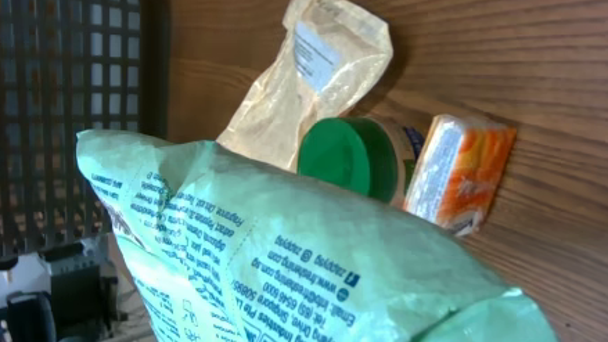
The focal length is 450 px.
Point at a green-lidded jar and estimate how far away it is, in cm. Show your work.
Pixel: (359, 151)
Edge pixels: (306, 134), (413, 169)
Apparent size = √((413 − 306)² + (169 − 134)²) = 113 px
Real size ≈ 7.0 cm
Distance = focal length × real size / apparent size = 450 × 7.0 / 113 = 27.9 cm
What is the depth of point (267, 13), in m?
0.445
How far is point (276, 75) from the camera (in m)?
0.414
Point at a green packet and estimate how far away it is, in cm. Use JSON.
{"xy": [298, 277], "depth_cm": 7.1}
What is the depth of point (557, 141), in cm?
25.4
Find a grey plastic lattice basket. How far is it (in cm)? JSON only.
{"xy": [32, 31], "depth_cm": 49.3}
